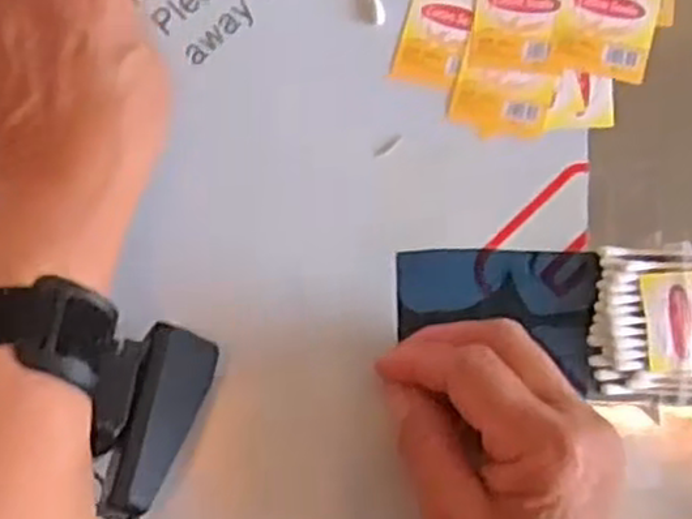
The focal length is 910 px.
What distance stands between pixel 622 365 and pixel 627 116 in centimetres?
10.2

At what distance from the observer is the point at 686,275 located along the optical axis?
381 mm

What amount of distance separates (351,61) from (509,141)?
73 millimetres

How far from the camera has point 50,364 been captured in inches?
10.84

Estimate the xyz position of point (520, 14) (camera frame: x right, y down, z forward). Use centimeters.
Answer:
(7.0, -10.1, 39.7)

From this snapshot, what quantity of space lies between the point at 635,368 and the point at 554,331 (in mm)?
33

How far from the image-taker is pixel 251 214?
0.386 meters

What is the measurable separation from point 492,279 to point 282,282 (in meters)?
0.086

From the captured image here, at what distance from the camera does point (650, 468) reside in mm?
375

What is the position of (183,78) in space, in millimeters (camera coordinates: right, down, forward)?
(-71, -77, 387)

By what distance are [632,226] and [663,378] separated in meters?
0.063

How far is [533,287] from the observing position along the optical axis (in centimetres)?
38.4

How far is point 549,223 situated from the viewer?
38.9 cm

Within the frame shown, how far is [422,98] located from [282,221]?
7.7 centimetres

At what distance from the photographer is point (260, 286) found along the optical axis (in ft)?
1.255

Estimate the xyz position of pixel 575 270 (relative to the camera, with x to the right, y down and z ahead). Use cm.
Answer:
(9.1, 0.5, 38.7)

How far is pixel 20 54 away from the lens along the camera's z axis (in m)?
0.322

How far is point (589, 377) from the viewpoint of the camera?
38.1 cm
